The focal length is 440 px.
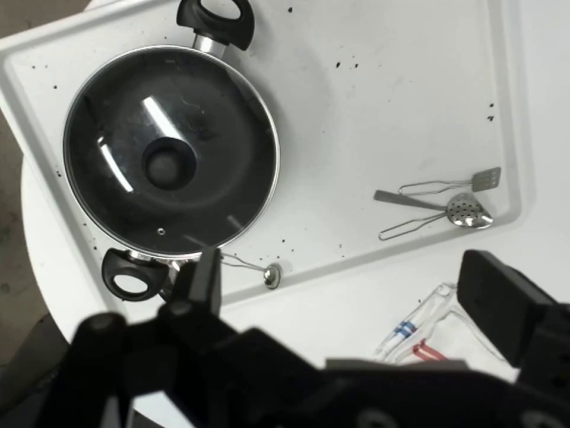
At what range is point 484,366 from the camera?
0.70 m

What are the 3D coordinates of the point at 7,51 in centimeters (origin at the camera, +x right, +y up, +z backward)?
(-34.6, 20.2, -52.3)

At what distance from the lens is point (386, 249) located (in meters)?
0.67

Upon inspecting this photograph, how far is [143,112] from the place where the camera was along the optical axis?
568 millimetres

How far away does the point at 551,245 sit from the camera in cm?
69.5

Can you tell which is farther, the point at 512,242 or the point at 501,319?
the point at 512,242

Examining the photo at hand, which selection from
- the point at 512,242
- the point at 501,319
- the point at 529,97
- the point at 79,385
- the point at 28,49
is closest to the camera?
the point at 79,385

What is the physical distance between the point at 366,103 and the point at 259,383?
1.837 ft

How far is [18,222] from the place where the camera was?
134.3 cm

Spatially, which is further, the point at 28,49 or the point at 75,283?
the point at 75,283

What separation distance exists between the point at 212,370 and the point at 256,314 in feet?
1.98

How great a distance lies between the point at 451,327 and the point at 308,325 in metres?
0.22

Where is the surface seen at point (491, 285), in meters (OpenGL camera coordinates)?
(0.066, -0.023, -0.145)

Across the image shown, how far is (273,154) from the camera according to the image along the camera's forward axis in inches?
19.99

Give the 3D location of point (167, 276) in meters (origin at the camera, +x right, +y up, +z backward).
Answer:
(-0.152, -0.080, -0.554)

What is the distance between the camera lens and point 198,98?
0.56 metres

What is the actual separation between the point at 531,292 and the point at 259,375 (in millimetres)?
91

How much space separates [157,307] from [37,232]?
0.21 meters

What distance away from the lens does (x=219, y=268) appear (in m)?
0.15

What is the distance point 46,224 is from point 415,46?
1.868 feet

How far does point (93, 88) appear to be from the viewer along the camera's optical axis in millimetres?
488

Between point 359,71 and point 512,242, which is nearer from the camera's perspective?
point 359,71

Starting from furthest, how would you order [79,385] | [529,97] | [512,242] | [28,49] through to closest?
[512,242], [529,97], [28,49], [79,385]
